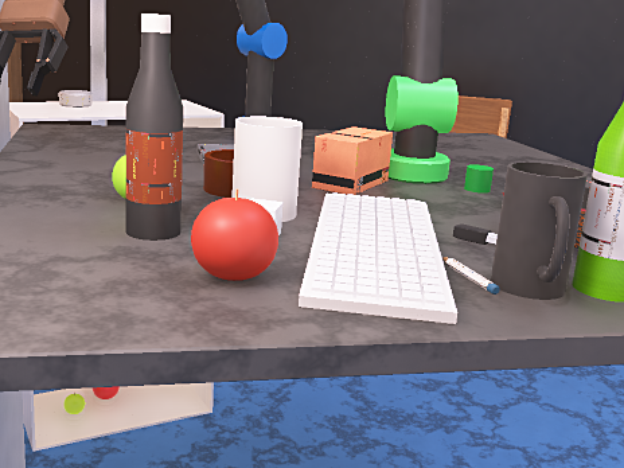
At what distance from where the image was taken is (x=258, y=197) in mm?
833

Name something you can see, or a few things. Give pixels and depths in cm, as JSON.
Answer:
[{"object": "bottle", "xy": [153, 139], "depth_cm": 71.7}, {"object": "mug", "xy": [537, 229], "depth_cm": 65.6}, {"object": "cylinder", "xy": [479, 178], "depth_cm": 106.2}]

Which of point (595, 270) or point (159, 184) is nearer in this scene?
point (595, 270)

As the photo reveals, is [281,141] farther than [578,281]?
Yes

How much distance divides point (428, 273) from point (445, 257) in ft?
0.29

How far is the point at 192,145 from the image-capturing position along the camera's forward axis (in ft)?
4.16

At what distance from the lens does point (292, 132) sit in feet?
2.70

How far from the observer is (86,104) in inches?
70.91

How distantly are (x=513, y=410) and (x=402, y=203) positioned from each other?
1.56m

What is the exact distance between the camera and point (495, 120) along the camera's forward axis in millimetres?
2863

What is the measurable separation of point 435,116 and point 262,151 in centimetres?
36.5

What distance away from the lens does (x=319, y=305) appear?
606 millimetres

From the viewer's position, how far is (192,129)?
1430 mm

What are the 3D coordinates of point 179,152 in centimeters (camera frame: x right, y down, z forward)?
(-13.9, -8.6, 74.2)

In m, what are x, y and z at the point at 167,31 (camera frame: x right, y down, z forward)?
(-0.146, -0.204, 0.707)

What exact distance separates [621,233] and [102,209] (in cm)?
55.9

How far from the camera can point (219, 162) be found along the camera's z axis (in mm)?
929
